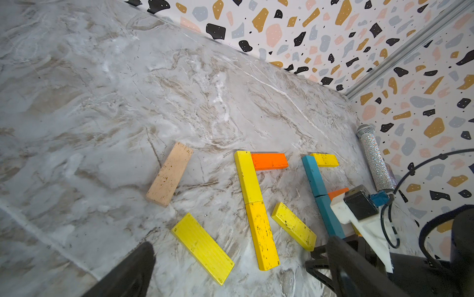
### In this image, how far are the gripper's fingertips from the yellow cap plank at pixel x=326, y=160? A rough figure will do.
Around 40 cm

### Horizontal alignment with the speckled yellow plank at pixel x=262, y=235 requires moving which way, left or right?
Right

### Work out how far the gripper fingertips are from the beige plank at pixel x=162, y=190. A rough figure will do.
Around 16 cm

### Fingertips: closer than 30 cm to the short yellow top plank at pixel x=188, y=231? Reply YES or NO.
YES

